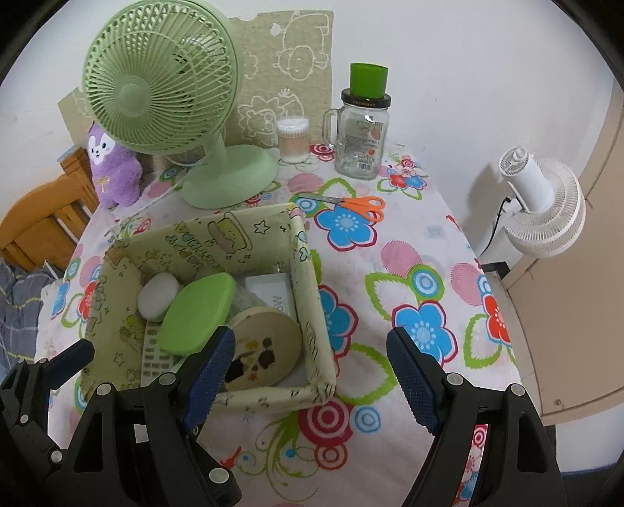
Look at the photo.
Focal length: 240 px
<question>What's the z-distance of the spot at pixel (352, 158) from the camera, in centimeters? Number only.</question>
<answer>34.2</answer>
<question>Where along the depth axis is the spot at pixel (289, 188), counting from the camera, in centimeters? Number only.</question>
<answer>36.3</answer>
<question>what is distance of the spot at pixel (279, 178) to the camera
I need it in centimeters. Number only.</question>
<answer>38.0</answer>
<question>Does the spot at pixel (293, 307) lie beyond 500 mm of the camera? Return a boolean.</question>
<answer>False</answer>
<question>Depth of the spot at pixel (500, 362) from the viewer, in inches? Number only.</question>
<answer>7.9</answer>
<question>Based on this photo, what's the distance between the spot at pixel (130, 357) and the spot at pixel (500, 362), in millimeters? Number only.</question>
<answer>402</answer>
